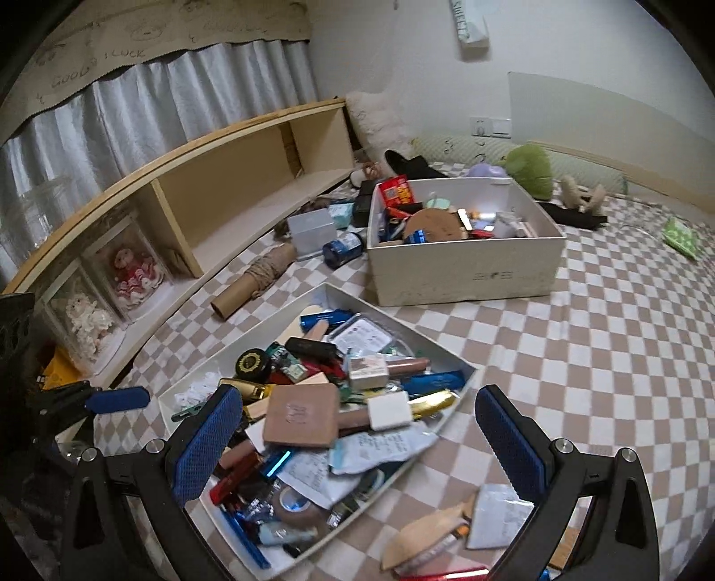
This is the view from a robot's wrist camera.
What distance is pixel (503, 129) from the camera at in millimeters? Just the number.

790

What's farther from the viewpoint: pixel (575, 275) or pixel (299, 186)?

pixel (299, 186)

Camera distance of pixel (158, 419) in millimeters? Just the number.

301

